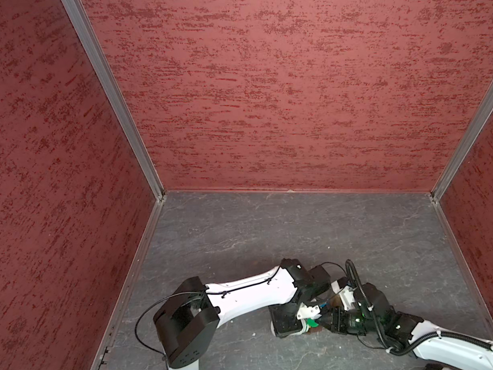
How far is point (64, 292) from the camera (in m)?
0.747
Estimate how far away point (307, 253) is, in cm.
105.2
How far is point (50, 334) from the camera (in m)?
0.705
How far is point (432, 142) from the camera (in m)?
1.075
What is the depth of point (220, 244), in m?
1.073
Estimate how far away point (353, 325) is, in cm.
72.3
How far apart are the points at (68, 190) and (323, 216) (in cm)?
82.5
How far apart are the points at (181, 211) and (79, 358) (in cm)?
58.1
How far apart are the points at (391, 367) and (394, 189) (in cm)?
73.4
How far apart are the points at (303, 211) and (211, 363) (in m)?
0.629
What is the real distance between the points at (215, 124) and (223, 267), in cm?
50.2
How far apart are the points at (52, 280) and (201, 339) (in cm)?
49.7
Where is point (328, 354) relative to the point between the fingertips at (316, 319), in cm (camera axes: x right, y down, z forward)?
3.7, 10.3, 1.3
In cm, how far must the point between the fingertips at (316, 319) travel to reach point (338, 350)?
11.8
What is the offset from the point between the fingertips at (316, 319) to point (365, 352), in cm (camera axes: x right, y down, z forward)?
14.4, 9.9, 1.8
